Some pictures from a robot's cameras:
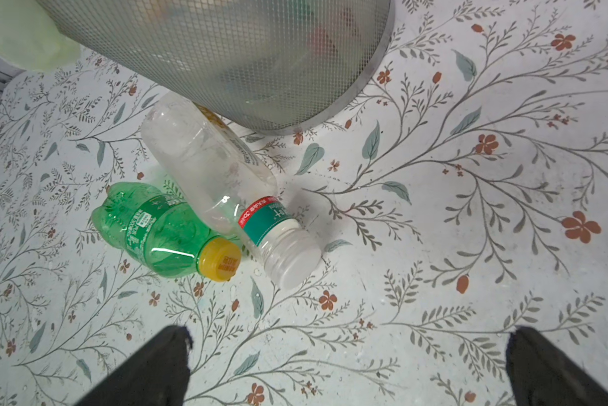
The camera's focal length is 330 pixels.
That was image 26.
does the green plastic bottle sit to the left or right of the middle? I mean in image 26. left
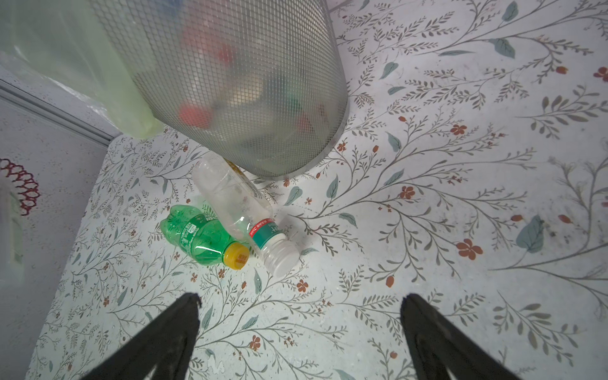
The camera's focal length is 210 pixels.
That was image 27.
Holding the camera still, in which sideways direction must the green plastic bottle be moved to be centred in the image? right
